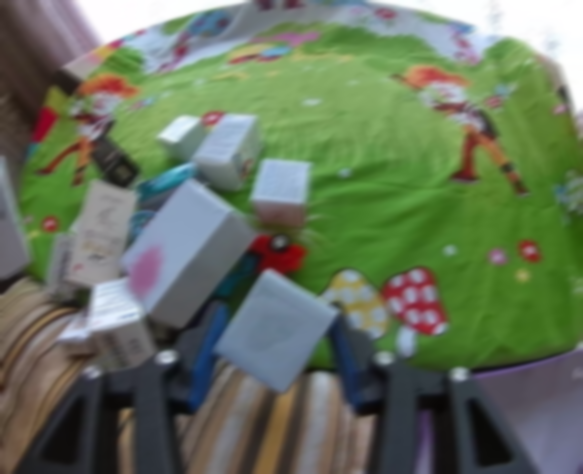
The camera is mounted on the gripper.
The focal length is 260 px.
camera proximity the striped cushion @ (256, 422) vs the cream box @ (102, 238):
the striped cushion
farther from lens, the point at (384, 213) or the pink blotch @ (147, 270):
the point at (384, 213)
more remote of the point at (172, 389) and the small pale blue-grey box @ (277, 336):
the small pale blue-grey box @ (277, 336)
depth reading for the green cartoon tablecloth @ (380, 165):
10in
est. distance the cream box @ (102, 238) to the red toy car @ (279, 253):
6in
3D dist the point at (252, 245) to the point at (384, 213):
5in
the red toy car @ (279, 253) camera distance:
7in
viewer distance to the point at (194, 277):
6in
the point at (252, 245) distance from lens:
7in
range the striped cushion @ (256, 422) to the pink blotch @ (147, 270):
5in
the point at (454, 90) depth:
12in
